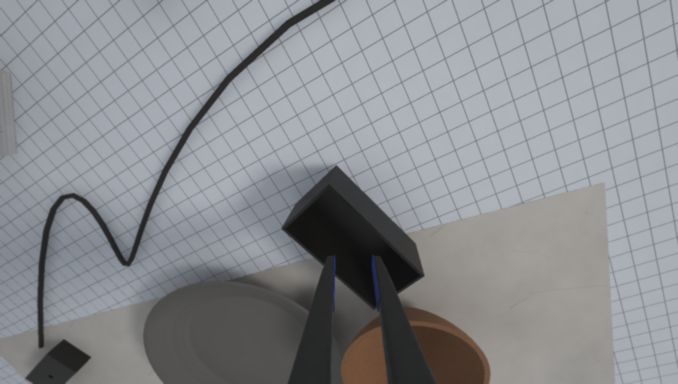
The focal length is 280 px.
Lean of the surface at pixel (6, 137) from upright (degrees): 0°
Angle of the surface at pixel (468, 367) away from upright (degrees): 30°
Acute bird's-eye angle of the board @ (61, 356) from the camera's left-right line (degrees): 44°
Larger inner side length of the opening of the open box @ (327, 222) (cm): 8.4cm
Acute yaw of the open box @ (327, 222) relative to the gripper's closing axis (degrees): 45°
